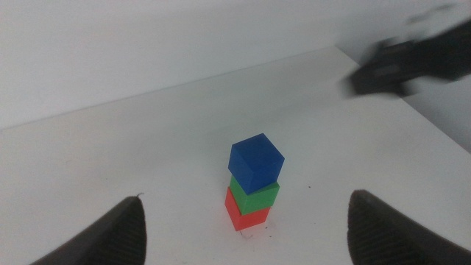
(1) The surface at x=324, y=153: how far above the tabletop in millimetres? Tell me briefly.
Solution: Measured up from the tabletop, the surface at x=324, y=153 is at 0 mm.
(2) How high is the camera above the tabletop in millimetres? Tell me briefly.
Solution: The lens's height over the tabletop is 470 mm.
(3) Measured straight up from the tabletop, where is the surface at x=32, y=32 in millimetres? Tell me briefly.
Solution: The surface at x=32, y=32 is 175 mm above the tabletop.
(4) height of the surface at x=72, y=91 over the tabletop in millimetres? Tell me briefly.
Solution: Relative to the tabletop, the height of the surface at x=72, y=91 is 48 mm.
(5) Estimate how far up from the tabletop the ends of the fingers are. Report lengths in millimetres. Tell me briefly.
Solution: The fingertips are 364 mm off the tabletop.
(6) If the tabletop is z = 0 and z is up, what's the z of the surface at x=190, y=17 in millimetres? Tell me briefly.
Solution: Measured up from the tabletop, the surface at x=190, y=17 is at 155 mm.
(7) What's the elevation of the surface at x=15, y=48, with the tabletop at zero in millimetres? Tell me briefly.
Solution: The surface at x=15, y=48 is 153 mm above the tabletop.
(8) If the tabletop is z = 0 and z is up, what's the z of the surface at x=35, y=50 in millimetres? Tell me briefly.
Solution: Measured up from the tabletop, the surface at x=35, y=50 is at 143 mm.
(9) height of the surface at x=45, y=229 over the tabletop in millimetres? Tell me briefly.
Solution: Relative to the tabletop, the height of the surface at x=45, y=229 is 0 mm.
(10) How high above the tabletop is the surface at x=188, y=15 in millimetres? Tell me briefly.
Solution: Measured up from the tabletop, the surface at x=188, y=15 is at 159 mm.
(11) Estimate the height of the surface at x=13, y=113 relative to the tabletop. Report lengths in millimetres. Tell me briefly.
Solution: Relative to the tabletop, the height of the surface at x=13, y=113 is 32 mm.
